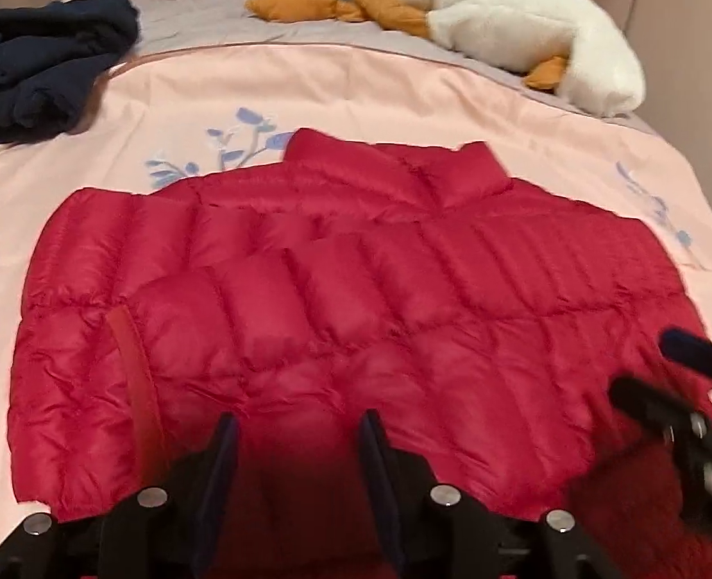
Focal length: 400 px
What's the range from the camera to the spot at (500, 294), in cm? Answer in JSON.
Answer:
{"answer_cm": 19}
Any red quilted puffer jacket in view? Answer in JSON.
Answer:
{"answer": true}
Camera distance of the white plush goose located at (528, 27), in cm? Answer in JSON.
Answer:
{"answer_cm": 53}
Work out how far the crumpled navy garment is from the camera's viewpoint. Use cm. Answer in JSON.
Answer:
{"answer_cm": 30}
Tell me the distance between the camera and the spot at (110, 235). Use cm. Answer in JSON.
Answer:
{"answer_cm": 17}
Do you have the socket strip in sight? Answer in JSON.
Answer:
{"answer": false}
